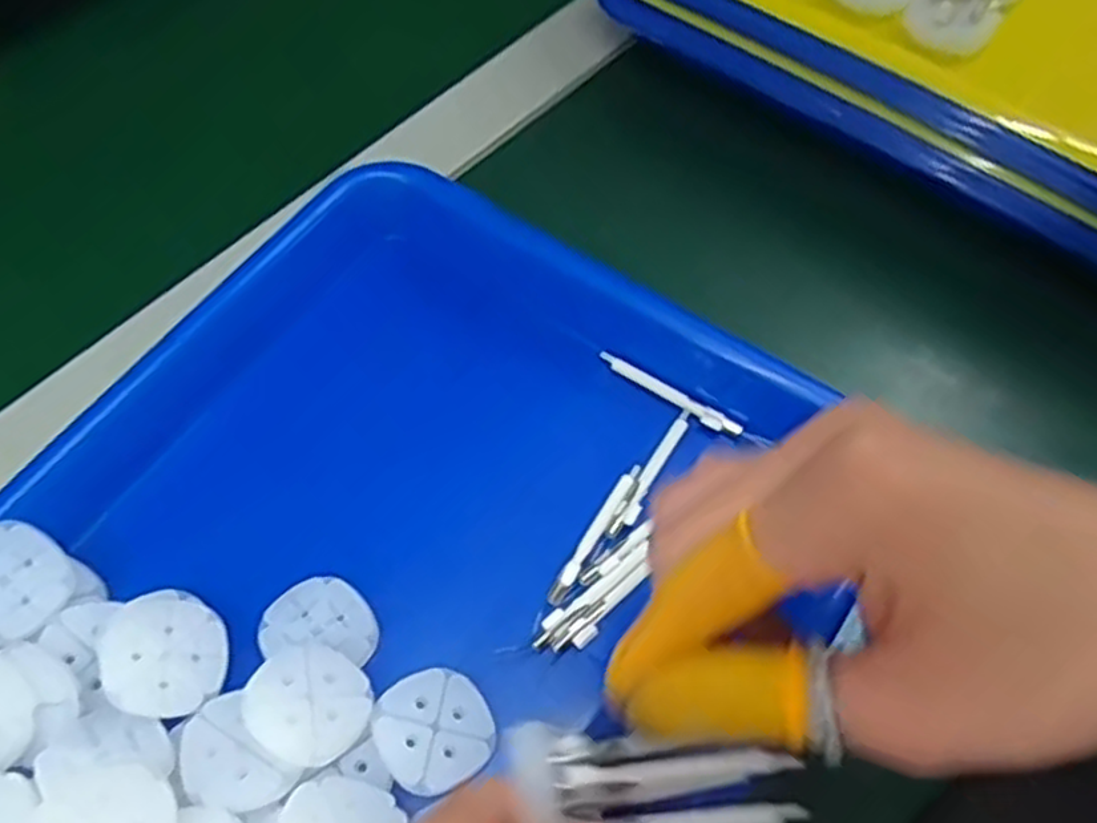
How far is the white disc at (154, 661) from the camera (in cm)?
26.9
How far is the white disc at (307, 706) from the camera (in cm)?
25.9
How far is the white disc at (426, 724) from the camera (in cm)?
26.8
